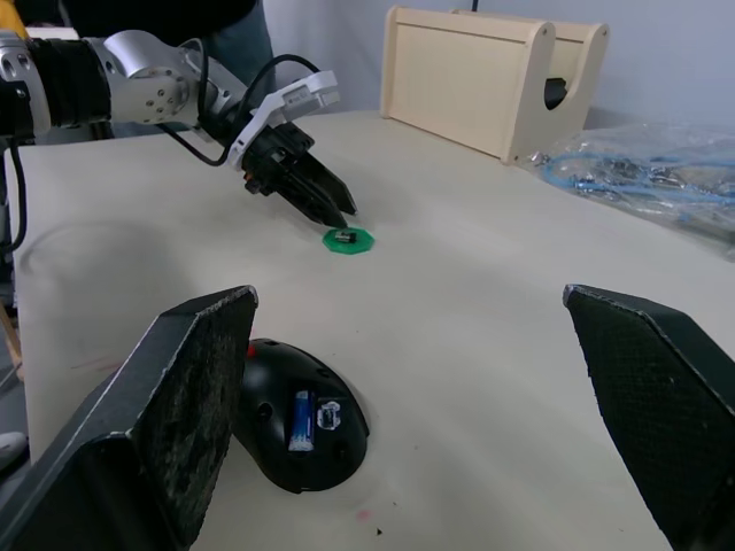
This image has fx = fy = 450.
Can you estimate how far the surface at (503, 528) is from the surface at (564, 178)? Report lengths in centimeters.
Around 47.7 centimetres
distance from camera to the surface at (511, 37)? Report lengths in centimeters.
Around 58.7 centimetres
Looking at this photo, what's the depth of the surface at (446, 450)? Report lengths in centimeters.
Around 23.2 centimetres
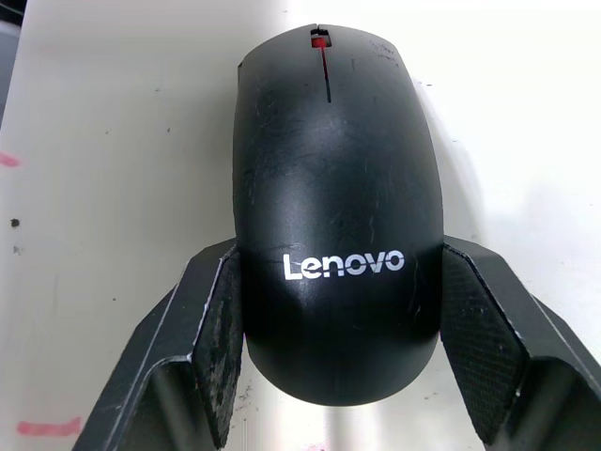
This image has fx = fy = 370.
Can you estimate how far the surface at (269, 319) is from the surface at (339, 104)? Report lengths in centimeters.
Around 5.4 centimetres
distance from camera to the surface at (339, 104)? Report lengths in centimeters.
Around 8.9 centimetres
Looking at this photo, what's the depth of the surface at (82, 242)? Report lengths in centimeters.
Around 12.3 centimetres
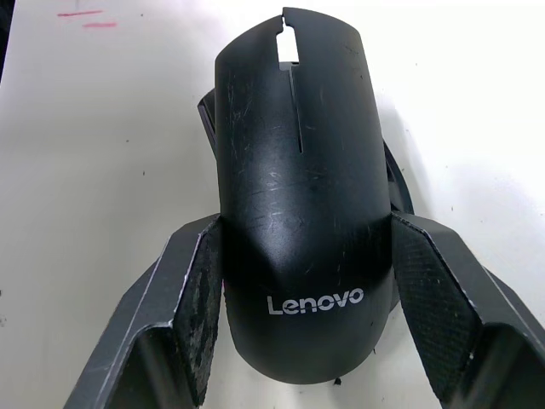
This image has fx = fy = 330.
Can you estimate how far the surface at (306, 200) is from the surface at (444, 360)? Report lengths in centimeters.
Around 4.5 centimetres
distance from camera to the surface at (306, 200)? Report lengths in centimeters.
Around 8.4 centimetres
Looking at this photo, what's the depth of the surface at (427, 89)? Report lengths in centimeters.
Around 14.2 centimetres
